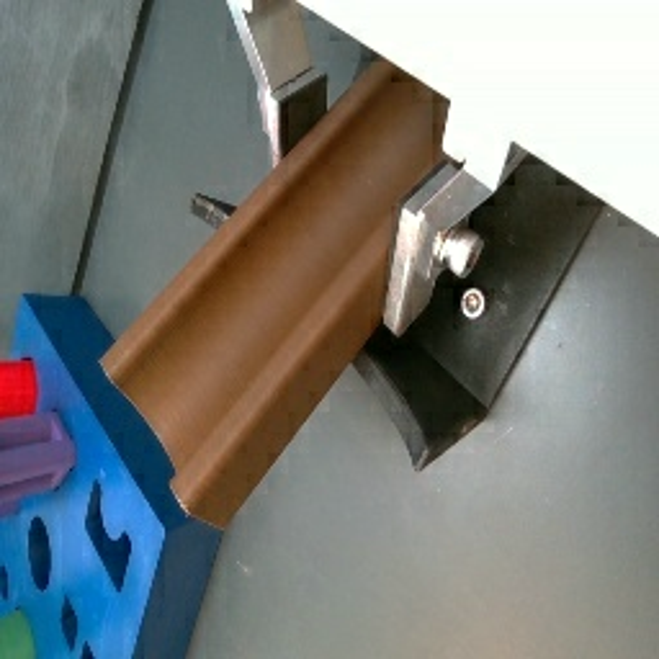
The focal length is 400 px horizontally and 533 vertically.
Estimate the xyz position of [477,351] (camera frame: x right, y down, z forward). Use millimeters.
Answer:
(65, 6, 168)

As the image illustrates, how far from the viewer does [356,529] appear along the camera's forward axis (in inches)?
8.24

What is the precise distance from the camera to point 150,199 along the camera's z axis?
31.2 cm

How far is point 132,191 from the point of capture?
327mm

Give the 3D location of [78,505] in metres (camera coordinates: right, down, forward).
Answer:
(-0.168, 0.090, 0.276)

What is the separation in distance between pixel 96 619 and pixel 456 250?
286mm

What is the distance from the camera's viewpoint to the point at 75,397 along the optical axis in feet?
0.91

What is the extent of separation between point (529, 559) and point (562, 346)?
2.63 inches

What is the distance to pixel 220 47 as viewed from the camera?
268 mm

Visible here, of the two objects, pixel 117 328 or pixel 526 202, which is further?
pixel 117 328

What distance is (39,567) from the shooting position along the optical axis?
1.069ft

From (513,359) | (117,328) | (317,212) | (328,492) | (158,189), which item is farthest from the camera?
(117,328)

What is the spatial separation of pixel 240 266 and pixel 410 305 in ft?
0.18

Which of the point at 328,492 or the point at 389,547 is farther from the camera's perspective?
the point at 328,492

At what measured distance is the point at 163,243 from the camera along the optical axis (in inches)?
11.91

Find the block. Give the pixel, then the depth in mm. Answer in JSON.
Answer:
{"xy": [274, 299], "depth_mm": 129}

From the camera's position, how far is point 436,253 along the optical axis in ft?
0.38

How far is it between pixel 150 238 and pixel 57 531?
0.18m
